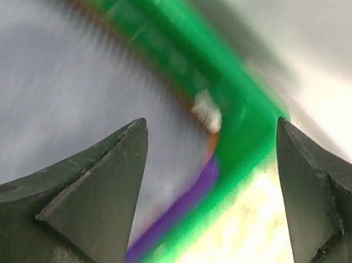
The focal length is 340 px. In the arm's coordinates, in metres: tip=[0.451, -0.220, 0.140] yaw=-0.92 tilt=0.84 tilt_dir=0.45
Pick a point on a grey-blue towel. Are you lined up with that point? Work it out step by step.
Grey-blue towel: at (35, 72)
Spot straight below the gripper: (195, 112)
Offset right in the picture ≈ -0.085 m
Offset up in the picture ≈ 0.024 m
Picture right, in the arm's axes = (cos(yaw), sin(yaw)) = (cos(-0.92), sin(-0.92)) = (0.606, -0.796)
Picture up, in the arm's axes = (-sin(yaw), cos(yaw)) = (0.796, 0.606)
Move = offset right × picture right + offset up × picture up = -0.085 × (0.606, -0.796) + 0.024 × (0.796, 0.606) = (-0.032, 0.082) m
Goal = tip + move = (0.451, -0.220) + (-0.032, 0.082) = (0.419, -0.138) m
Length of the move = √((-0.032)² + 0.082²) = 0.088 m
Lined up (within 0.02 m)? 0.088 ≥ 0.02, so no
